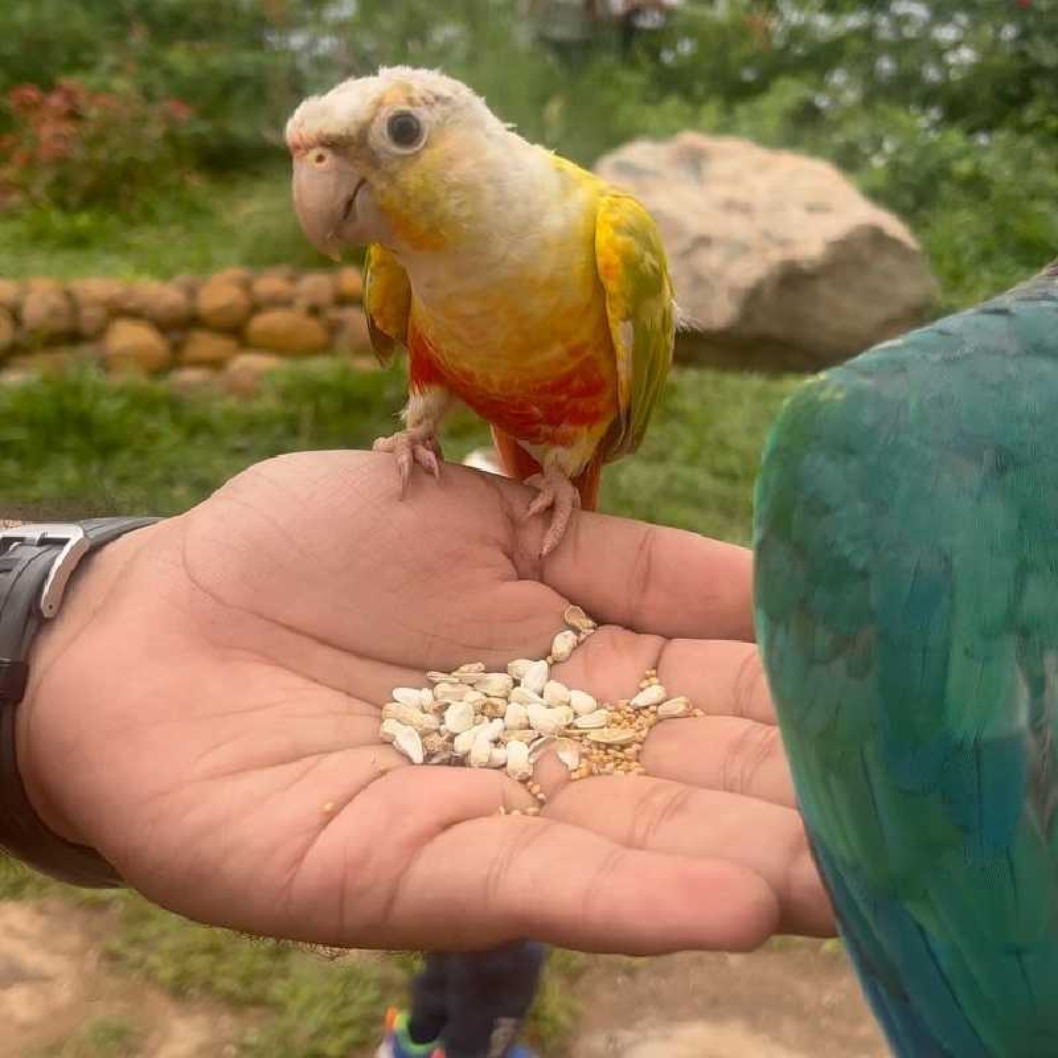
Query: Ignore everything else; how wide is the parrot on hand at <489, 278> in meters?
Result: The span of the parrot on hand at <489, 278> from edge to edge is 0.068 metres.
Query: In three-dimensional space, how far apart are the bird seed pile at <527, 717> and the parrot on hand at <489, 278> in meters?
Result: The 3D distance between the bird seed pile at <527, 717> and the parrot on hand at <489, 278> comes to 0.104 metres.
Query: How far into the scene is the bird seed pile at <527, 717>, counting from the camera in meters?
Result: The distance from the camera to the bird seed pile at <527, 717> is 0.385 metres.
